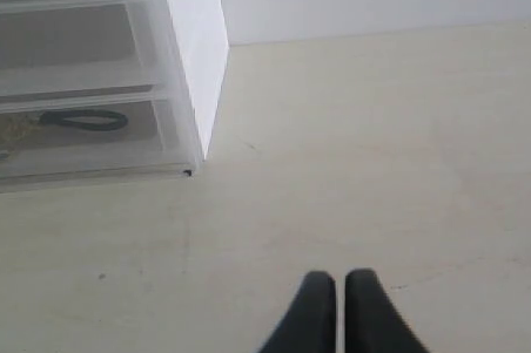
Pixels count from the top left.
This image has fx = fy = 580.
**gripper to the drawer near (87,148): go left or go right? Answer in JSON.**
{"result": "left"}

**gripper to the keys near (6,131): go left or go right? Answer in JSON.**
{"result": "left"}

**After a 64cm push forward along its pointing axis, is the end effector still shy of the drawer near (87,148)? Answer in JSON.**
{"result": false}

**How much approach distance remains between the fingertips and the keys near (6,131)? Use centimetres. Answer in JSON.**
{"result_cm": 32.8}

